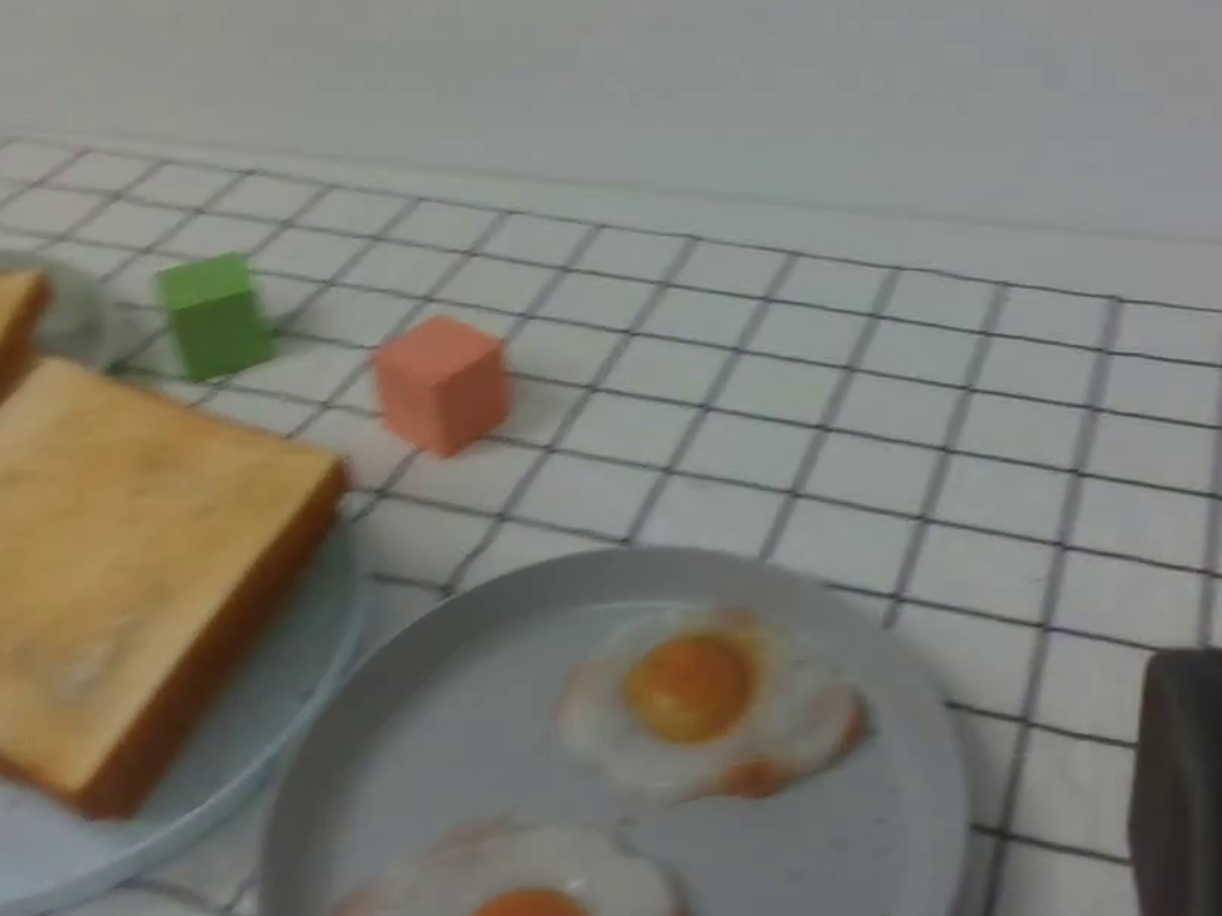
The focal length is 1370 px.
(1) Order the green cube and the grey plate at 827,860 by distance to the camera: which is closest?
Solution: Closer: the grey plate
(2) Measure the green cube for me, longest side. In cm, please. Roughly is fine.
Solution: Somewhere around 5 centimeters.
